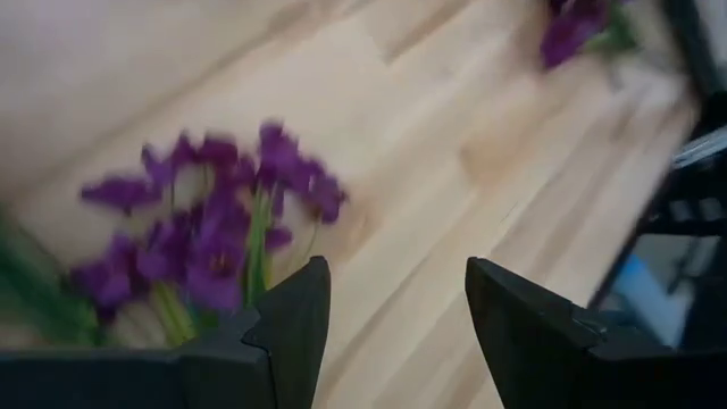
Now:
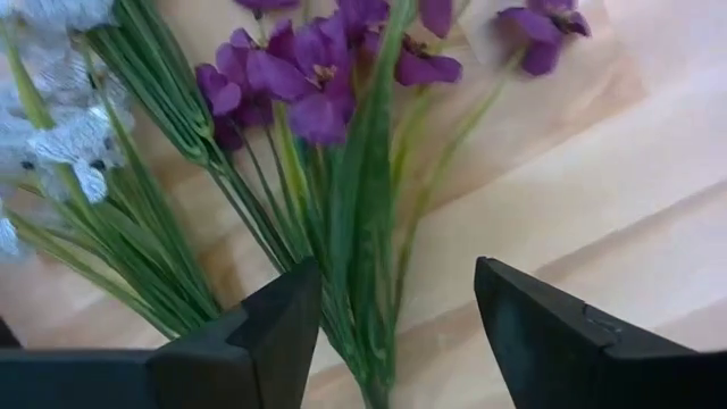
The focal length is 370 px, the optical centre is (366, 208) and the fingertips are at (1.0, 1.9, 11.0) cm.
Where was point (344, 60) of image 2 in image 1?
[228, 251]
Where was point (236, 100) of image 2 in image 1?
[126, 289]
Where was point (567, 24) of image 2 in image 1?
[339, 197]
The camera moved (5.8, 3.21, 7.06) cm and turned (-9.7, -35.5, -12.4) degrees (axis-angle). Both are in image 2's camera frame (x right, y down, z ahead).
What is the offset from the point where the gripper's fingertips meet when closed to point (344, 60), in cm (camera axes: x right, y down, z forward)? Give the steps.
In image 1: (228, 251)
Lens distortion: small
Corrected for the turn = (228, 251) rotated by (9.7, 35.5, 12.4) degrees = (465, 182)
Disparity in y = 182 - 60 = 122 px
Pixels from centre = 182 - 208 = -26 px
Depth = (focal length × move down - pixels from centre × move ahead) / disparity = (370 × 3.21 - (-26) × 7.06) / 122 = (1187.7 - (-183.56)) / 122 = 1371.26 / 122 = 11.2 cm
Right of the camera = (x - centre x) × depth / focal length = (344 - 366) × 11.2 / 370 = -0.7 cm
Down from the camera = (y - centre y) × depth / focal length = (60 - 208) × 11.2 / 370 = -4.5 cm
Offset = (right, down, depth) - fingertips = (-0.7, -4.5, 11.2) - (1.0, 1.9, 11.0) = (-1.7, -6.4, 0.2) cm
Would the fingertips close on that exact spot? no
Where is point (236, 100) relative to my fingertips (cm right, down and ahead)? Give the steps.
In image 1: (126, 289)
Lens distortion: small
Corrected for the turn = (126, 289) rotated by (9.7, 35.5, 12.4) degrees = (379, 195)
Disparity in x = 379 - 236 = 143 px
Pixels from centre = 379 - 366 = 13 px
Depth = (focal length × move right - pixels from centre × move ahead) / disparity = (370 × 5.8 - 13 × 7.06) / 143 = (2146 - 91.78) / 143 = 2054.22 / 143 = 14.4 cm
Right of the camera = (x - centre x) × depth / focal length = (236 - 366) × 14.4 / 370 = -5.1 cm
Down from the camera = (y - centre y) × depth / focal length = (100 - 208) × 14.4 / 370 = -4.2 cm
Offset = (right, down, depth) - fingertips = (-5.1, -4.2, 14.4) - (1.0, 1.9, 11.0) = (-6.1, -6.1, 3.4) cm
Would the fingertips close on that exact spot? no
